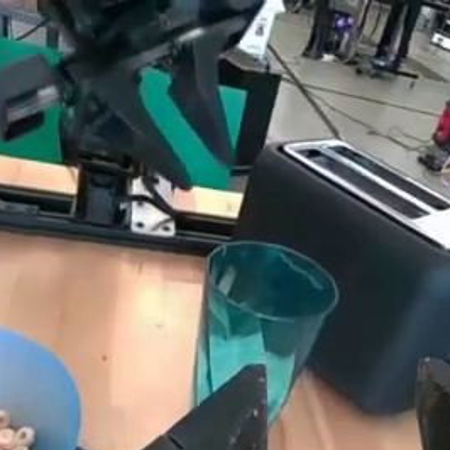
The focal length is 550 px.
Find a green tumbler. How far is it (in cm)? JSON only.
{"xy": [271, 290], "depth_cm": 40.5}
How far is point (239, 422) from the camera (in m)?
0.078
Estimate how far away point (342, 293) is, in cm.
47.2
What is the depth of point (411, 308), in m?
0.435
